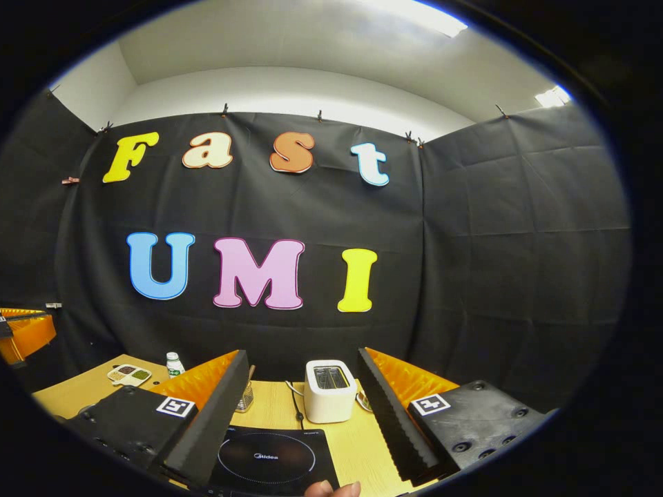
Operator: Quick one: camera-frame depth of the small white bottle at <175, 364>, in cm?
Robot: About 44.4 cm.
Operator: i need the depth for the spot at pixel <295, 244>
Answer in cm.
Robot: About 91.0 cm.
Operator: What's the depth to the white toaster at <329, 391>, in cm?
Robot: About 42.7 cm.
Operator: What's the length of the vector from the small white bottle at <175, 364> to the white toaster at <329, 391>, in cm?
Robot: About 45.4 cm.
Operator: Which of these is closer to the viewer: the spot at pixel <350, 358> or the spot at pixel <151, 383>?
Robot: The spot at pixel <151, 383>.
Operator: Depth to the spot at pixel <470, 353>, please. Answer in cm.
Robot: About 68.9 cm.
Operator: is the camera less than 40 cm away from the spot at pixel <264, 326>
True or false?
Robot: False.
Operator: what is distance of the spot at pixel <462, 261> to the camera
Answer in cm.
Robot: About 87.9 cm.
